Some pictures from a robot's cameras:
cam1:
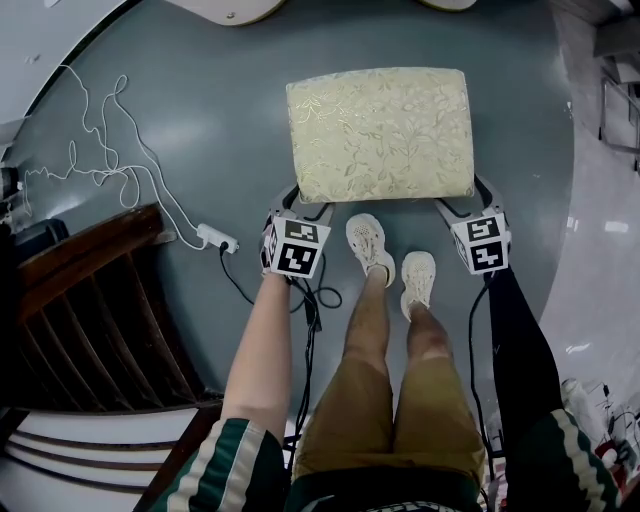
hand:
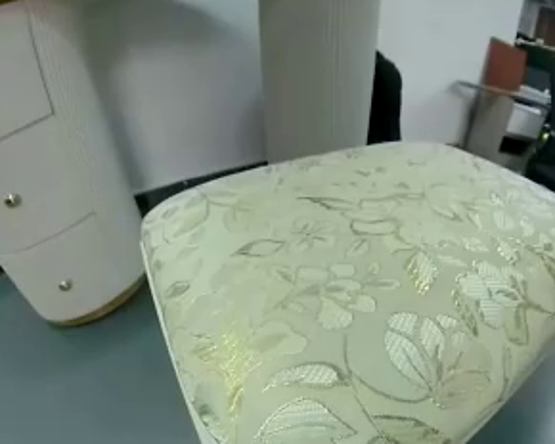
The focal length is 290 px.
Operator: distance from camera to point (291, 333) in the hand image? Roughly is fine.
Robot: The z-distance from the camera to point (291, 333) in the hand image is 0.09 meters.
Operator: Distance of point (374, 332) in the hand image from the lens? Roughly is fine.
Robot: Point (374, 332) in the hand image is at a depth of 0.08 meters.
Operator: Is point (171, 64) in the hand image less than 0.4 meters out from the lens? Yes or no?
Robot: no
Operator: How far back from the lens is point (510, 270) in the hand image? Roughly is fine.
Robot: The distance from the camera to point (510, 270) in the hand image comes out to 0.10 meters.
